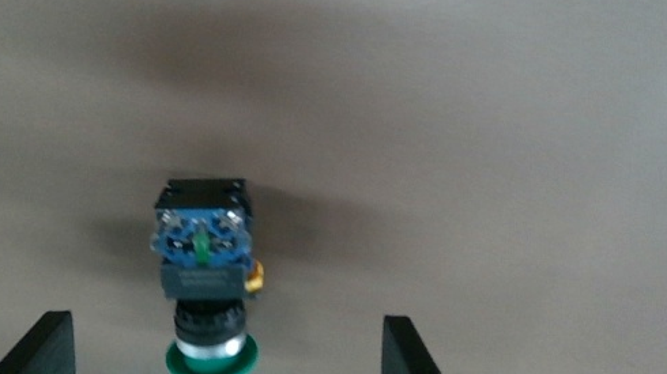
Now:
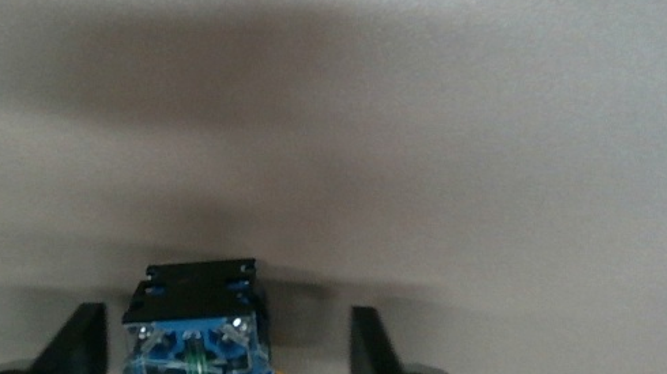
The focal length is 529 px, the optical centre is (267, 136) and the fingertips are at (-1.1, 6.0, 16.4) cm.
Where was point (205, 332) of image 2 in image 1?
[209, 219]
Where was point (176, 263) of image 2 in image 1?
[188, 178]
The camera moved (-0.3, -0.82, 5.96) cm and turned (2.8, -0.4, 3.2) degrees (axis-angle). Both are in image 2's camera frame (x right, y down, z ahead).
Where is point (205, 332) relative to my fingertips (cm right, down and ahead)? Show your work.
Match in image 1: (209, 219)
Lens distortion: small
Corrected for the turn = (209, 219) rotated by (-2.8, 0.4, -3.2) degrees = (218, 249)
Shift in y = 249 - 332 = -83 px
Pixels from centre = 249 - 136 = 113 px
Depth = (focal length · move down - pixels from centre · move ahead) / shift = (529 · (-0.82) - 113 · 5.96) / (-83) = (-433.78 - 673.48) / (-83) = -1107.26 / (-83) = 13.3 cm
Right of the camera = (x - centre x) · depth / focal length = (205 - 267) · 13.3 / 529 = -1.6 cm
Down from the camera = (y - centre y) · depth / focal length = (332 - 136) · 13.3 / 529 = 4.9 cm
From the fingertips = (right, down, depth) - fingertips = (-1.6, 4.9, 13.3) - (-1.1, 6.0, 16.4) = (-0.5, -1.1, -3.1) cm
Would closing now pinch that exact spot? maybe
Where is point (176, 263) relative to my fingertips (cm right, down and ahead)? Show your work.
Match in image 1: (188, 178)
Lens distortion: small
Corrected for the turn = (188, 178) rotated by (-2.8, 0.4, -3.2) degrees = (195, 208)
Shift in y = 208 - 263 = -55 px
Pixels from centre = 208 - 136 = 72 px
Depth = (focal length · move down - pixels from centre · move ahead) / shift = (529 · (-0.82) - 72 · 5.96) / (-55) = (-433.78 - 429.12) / (-55) = -862.9 / (-55) = 15.7 cm
Right of the camera = (x - centre x) · depth / focal length = (176 - 267) · 15.7 / 529 = -2.7 cm
Down from the camera = (y - centre y) · depth / focal length = (263 - 136) · 15.7 / 529 = 3.8 cm
From the fingertips = (right, down, depth) - fingertips = (-2.7, 3.8, 15.7) - (-1.1, 6.0, 16.4) = (-1.6, -2.2, -0.7) cm
Would closing now pinch that exact spot? no
